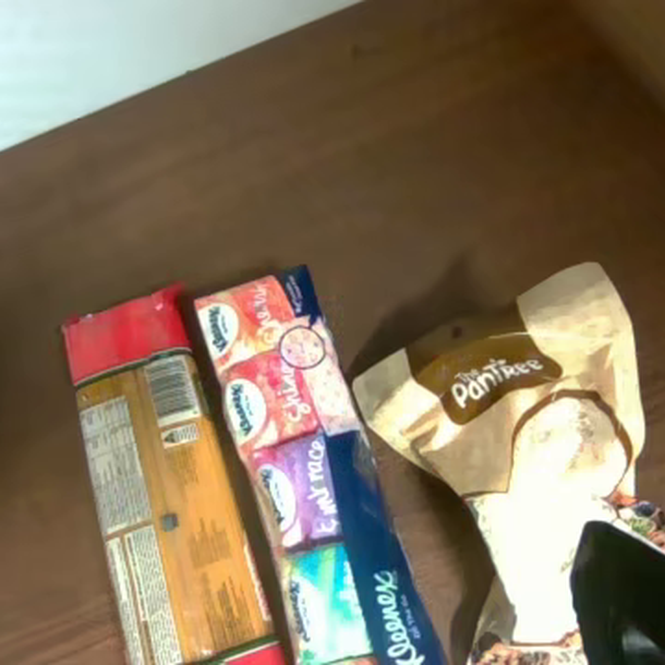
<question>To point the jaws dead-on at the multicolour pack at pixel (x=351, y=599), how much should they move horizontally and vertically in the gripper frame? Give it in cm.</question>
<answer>right 3.4 cm / down 16.2 cm</answer>
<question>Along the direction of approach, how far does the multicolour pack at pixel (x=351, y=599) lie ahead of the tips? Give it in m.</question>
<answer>roughly 0.133 m</answer>
